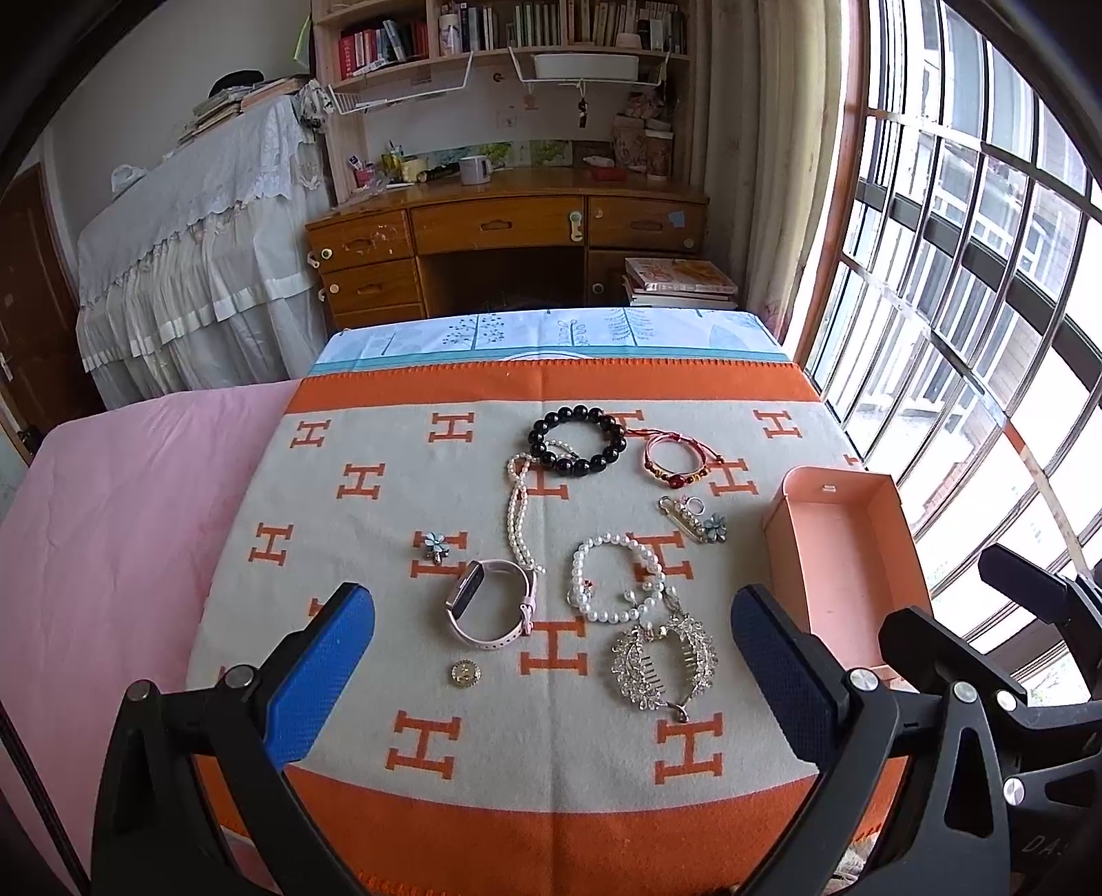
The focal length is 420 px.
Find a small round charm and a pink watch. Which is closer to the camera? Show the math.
Small round charm: pixel (465, 673), depth: about 25.8 cm
Pink watch: pixel (476, 573), depth: about 29.4 cm
Comparison: 25.8 < 29.4
Closer to the camera: small round charm
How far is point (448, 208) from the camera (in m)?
0.994
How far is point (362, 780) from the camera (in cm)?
20.5
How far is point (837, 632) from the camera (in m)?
0.254
